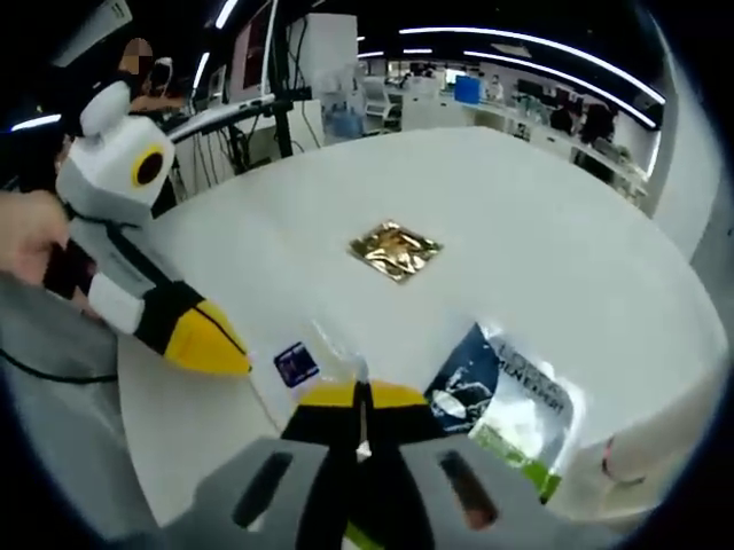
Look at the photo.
depth check: the gold foil sachet at x=395, y=250 beyond the surface at x=563, y=225? Write 1 for yes and 0 for no.
Answer: 0
Camera-to-surface at x=531, y=408 range? Measure in cm.
Answer: 10.1
What's the depth of the surface at x=305, y=139 in this frame? Measure in cm.
Answer: 171.2
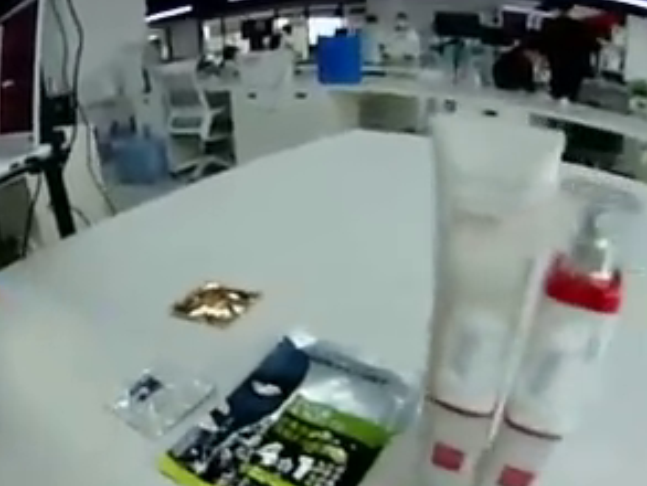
depth check: the surface at x=599, y=449 beyond the surface at x=330, y=222? Write 1 for yes and 0 for no.
Answer: 0
Camera-to-surface at x=508, y=54 range? Measure in cm.
Answer: 319.9
What's the depth of the surface at x=36, y=363 in this frame? Measure in cm.
Answer: 33.3
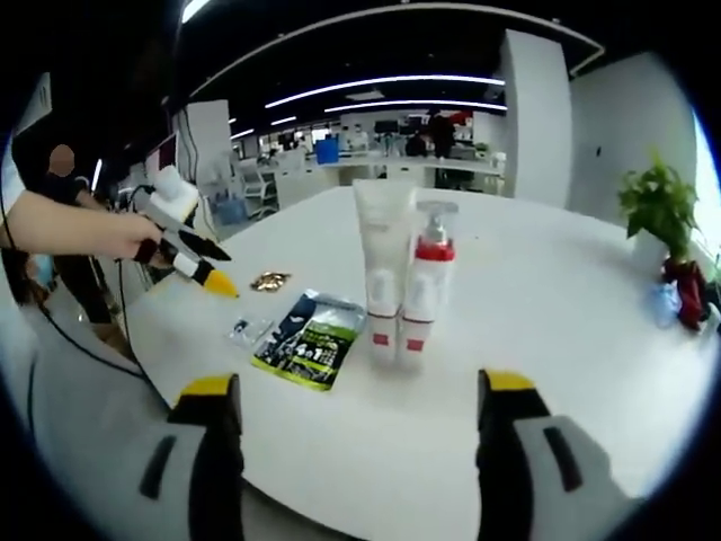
depth check: the surface at x=222, y=189 beyond the gold sachet at x=272, y=281? Write 1 for yes and 0 for no.
Answer: 1
Camera-to-white tube at x=383, y=254 range? Measure in cm.
Answer: 23.4
What's the depth of the white pump bottle at x=426, y=287 in this frame? Measure in cm.
Answer: 18.5
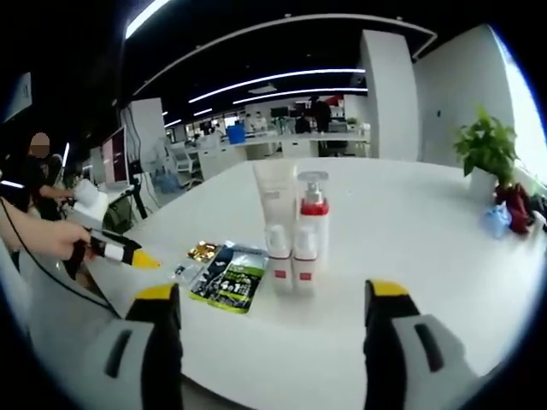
depth check: the surface at x=265, y=101 beyond the surface at x=261, y=151? Write 1 for yes and 0 for no.
Answer: 1
Camera-to-tall tube at x=276, y=192 range? Measure in cm.
Answer: 23.8
What's the depth of the pump bottle at x=313, y=209 in this frame? Measure in cm.
Answer: 22.1
